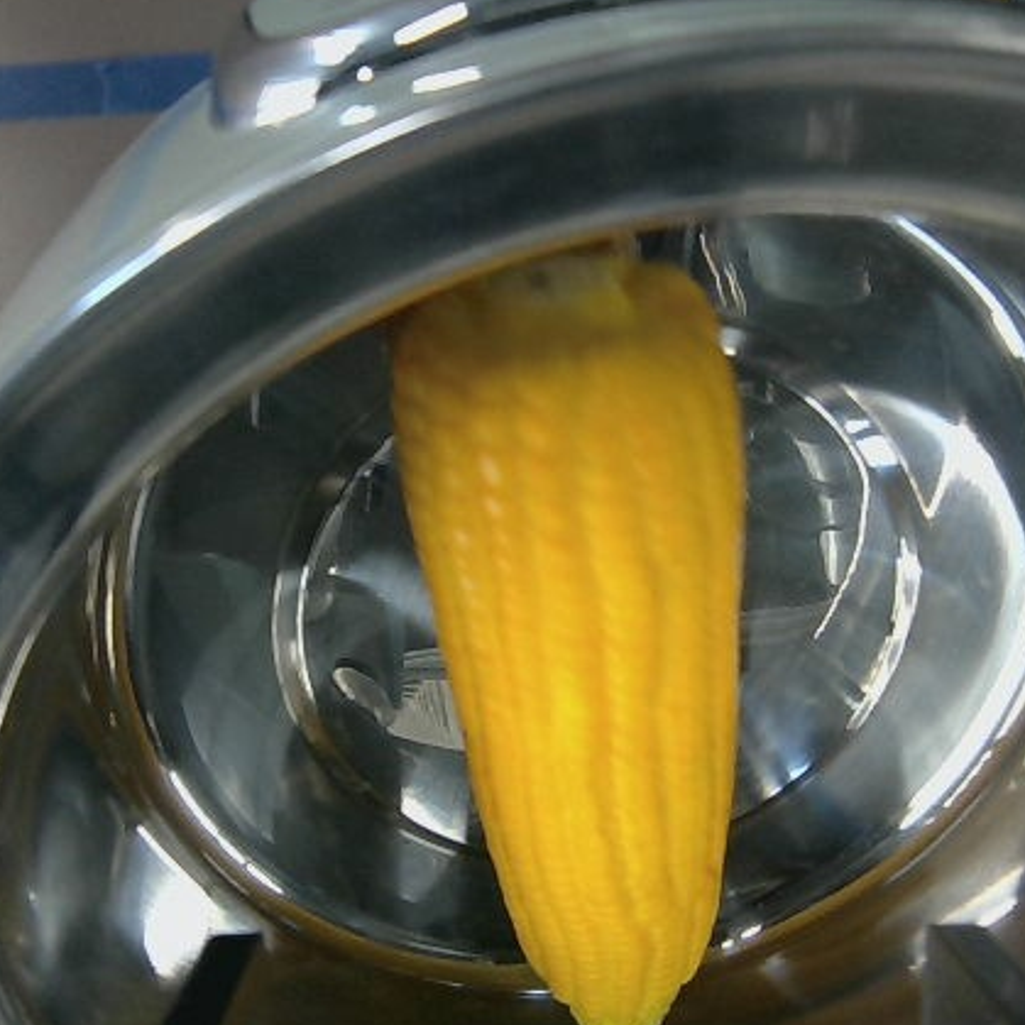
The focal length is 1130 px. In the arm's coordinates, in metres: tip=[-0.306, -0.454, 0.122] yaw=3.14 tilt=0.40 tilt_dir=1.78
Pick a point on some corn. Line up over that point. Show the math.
Corn: pixel (566, 390)
Where the gripper would land: (558, 826)
Error right in the picture ≈ 0.000 m
Error up in the picture ≈ 0.075 m
Picture right, in the arm's axes = (cos(yaw), sin(yaw)) = (cos(3.14), sin(3.14)) = (-1.000, 0.002)
Picture up, in the arm's axes = (-sin(yaw), cos(yaw)) = (-0.002, -1.000)
Move = error right × picture right + error up × picture up = 0.000 × (-1.000, 0.002) + 0.075 × (-0.002, -1.000) = (0.000, -0.075) m
New position = tip + move = (-0.306, -0.454) + (0.000, -0.075) = (-0.306, -0.529) m
Length of the move = √(0.000² + (-0.075)²) = 0.075 m
Lined up before the move (within 0.02 m)? 0.075 ≥ 0.02, so no
